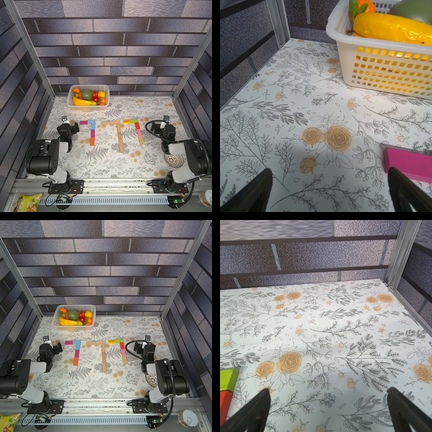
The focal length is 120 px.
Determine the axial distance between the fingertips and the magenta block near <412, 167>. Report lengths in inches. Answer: Roughly 1.4 inches ahead of the tips.
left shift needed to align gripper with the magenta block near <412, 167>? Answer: No.
